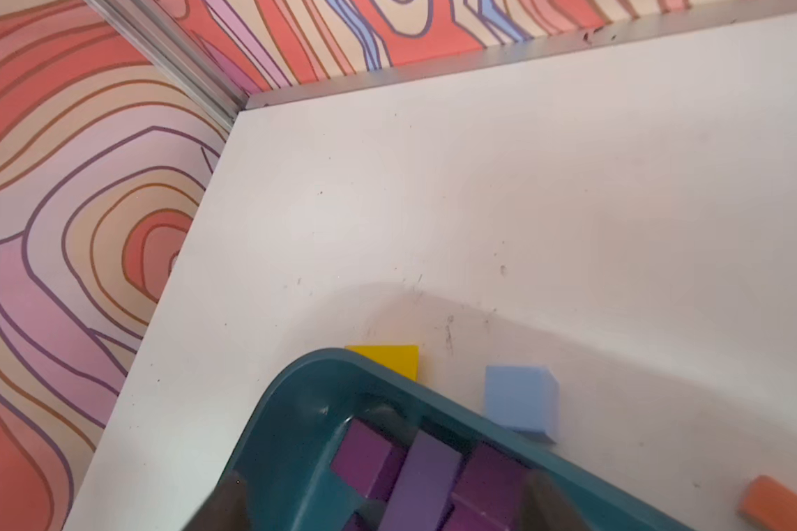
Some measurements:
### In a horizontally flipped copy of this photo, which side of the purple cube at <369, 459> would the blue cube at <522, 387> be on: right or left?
left

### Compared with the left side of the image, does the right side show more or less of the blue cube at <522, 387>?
more

